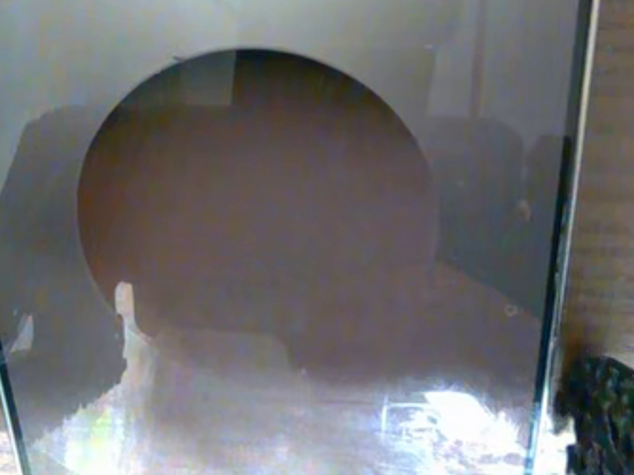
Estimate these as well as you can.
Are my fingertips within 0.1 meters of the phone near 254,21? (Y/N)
Y
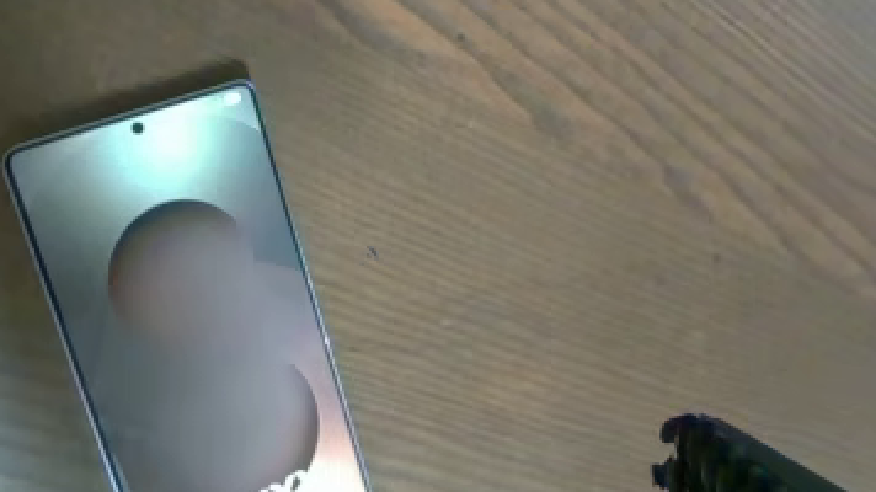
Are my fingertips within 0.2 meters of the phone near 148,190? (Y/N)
Y
